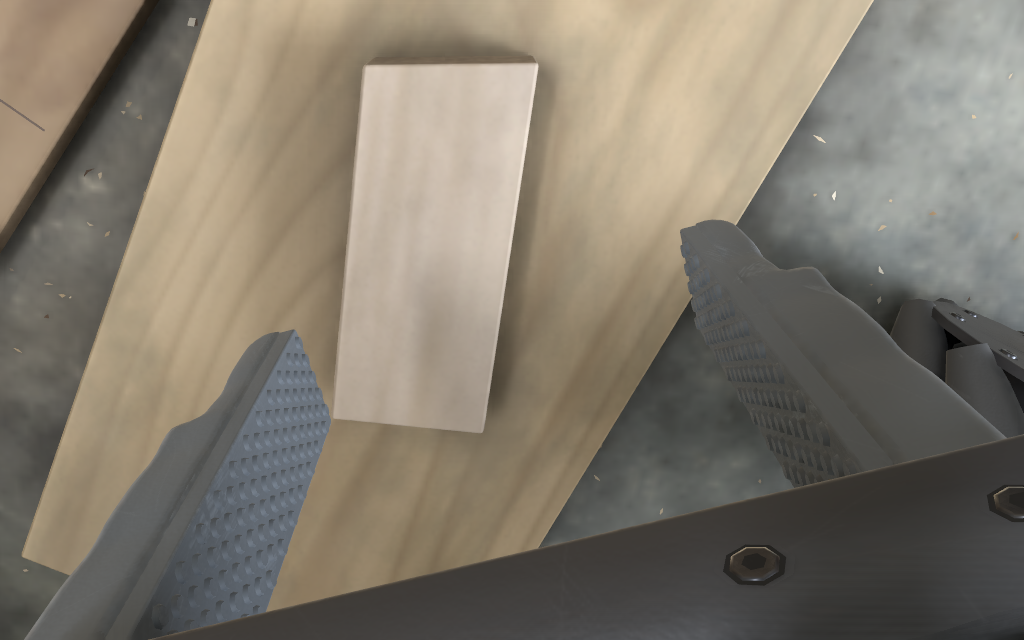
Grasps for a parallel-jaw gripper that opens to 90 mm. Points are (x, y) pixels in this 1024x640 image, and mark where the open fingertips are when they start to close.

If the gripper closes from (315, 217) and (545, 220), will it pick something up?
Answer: Yes

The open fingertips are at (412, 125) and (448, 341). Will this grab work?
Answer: No

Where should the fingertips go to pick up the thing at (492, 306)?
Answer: [[317, 223], [542, 253]]

